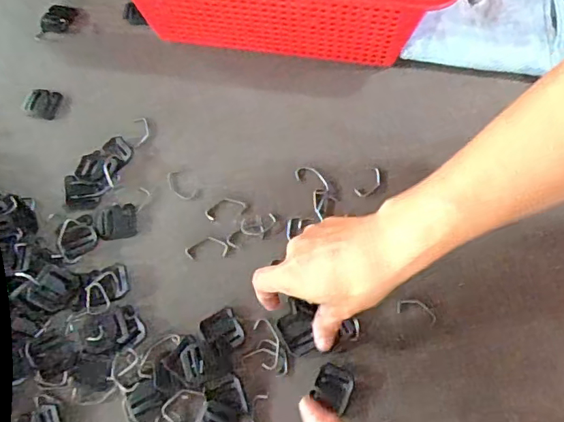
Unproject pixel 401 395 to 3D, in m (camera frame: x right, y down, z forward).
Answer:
(0.095, 0.146, 0.396)

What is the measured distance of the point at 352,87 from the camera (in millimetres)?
506

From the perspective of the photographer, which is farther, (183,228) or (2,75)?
(2,75)

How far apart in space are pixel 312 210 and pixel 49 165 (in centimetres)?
25.4

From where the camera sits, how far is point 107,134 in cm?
48.7

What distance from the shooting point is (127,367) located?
1.315 feet

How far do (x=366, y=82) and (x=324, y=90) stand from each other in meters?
0.043

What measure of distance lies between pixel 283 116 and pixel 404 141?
0.393 ft

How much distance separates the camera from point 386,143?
0.476 m

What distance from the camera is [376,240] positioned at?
1.044 feet

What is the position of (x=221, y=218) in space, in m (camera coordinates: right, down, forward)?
(-0.054, 0.006, 0.450)

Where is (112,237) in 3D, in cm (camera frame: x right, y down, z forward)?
(-15.1, 2.3, 44.4)

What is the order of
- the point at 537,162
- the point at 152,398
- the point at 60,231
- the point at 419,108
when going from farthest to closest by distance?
the point at 419,108, the point at 60,231, the point at 152,398, the point at 537,162

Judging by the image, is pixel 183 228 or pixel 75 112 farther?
pixel 75 112

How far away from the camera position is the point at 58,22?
20.57 inches

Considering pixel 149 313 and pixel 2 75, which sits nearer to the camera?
pixel 149 313

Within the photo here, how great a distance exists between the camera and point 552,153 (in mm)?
268

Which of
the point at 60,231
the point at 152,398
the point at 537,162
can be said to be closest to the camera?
the point at 537,162

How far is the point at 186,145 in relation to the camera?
1.583 ft

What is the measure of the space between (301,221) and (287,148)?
7.5 centimetres

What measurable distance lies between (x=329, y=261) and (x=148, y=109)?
0.271m

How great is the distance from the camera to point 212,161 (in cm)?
46.9

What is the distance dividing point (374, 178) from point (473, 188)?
0.573 feet
